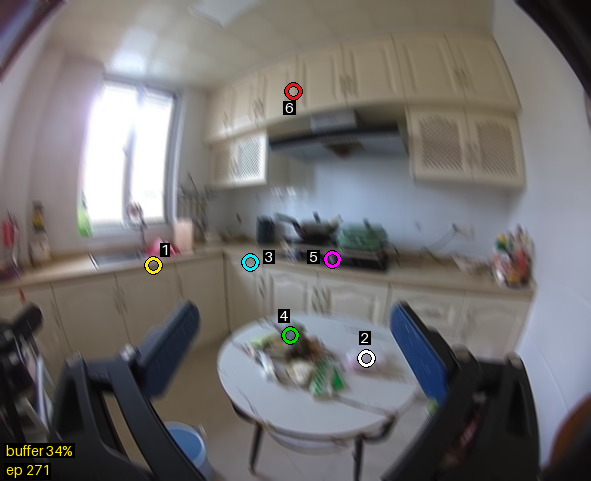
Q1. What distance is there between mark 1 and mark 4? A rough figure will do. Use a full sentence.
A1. The 3D distance between mark 1 and mark 4 comes to 3 feet.

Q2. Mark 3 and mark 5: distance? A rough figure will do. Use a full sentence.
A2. Going straight from mark 3 to mark 5 covers 2 feet.

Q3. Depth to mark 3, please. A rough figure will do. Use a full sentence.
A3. In camera coordinates, mark 3 has a depth of 5 feet.

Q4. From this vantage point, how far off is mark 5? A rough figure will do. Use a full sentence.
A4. The depth of mark 5 is 4 feet.

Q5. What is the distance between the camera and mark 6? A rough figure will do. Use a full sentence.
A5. The photo places mark 6 at a depth of 5 feet.

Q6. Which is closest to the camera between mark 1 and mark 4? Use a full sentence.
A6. From the camera's viewpoint, the closer of mark 1 and mark 4 is mark 4.

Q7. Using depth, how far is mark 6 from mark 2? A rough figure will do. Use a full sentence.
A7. A straight line from mark 6 to mark 2 would be 5 feet long.

